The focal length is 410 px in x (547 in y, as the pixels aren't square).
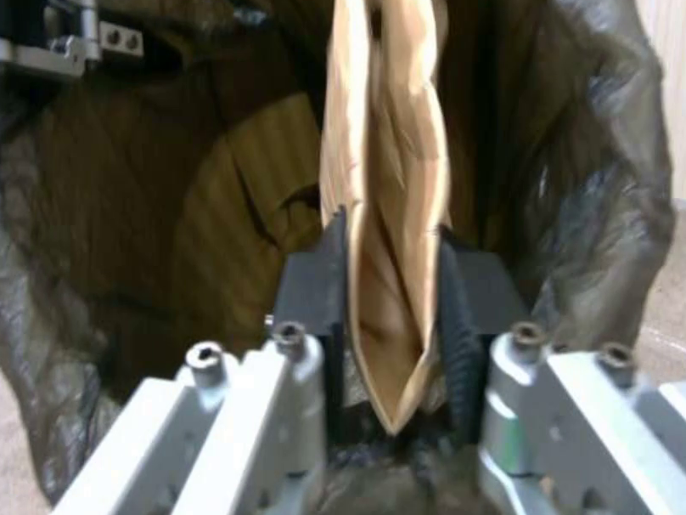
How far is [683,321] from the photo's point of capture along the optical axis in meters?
0.589

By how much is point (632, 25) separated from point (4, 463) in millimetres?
861

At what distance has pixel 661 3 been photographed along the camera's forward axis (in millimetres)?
802

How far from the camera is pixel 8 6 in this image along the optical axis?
16.0cm

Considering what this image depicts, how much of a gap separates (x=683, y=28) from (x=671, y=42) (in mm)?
25

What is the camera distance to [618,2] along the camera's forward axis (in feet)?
0.458

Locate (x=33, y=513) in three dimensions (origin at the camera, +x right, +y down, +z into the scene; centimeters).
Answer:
(-41.2, 25.6, 56.7)

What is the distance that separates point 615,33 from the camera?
0.137m

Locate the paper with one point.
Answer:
(385,166)

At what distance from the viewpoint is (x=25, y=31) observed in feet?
0.551

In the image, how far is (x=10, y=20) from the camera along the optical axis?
0.161 metres

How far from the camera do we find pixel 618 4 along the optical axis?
0.139 meters

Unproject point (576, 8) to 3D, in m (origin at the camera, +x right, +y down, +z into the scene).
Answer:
(0.086, -0.069, 0.150)
